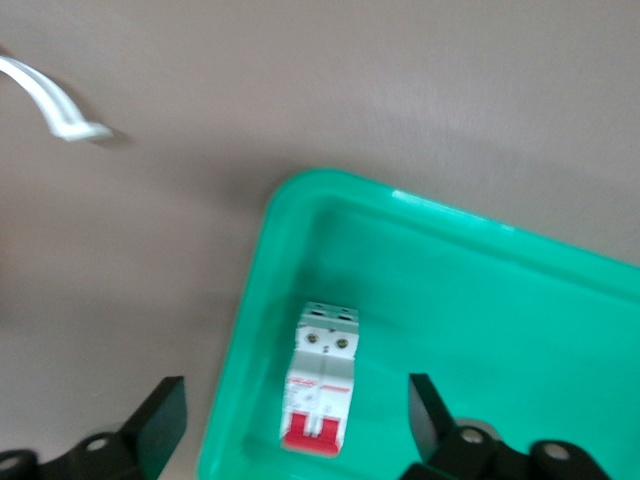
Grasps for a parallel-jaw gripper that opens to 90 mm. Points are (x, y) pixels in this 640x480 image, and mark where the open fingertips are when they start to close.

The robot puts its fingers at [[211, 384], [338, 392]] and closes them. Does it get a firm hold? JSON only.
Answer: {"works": false, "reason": "finger_hits_object"}

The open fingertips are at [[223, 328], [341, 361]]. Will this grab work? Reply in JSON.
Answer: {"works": false, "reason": "finger_hits_object"}

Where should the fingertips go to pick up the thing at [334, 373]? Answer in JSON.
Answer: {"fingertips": [[274, 369], [370, 384]]}

